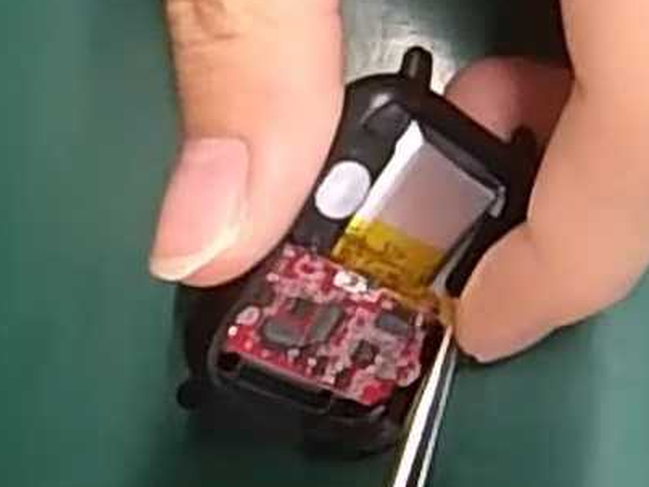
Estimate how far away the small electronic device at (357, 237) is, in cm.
14.5
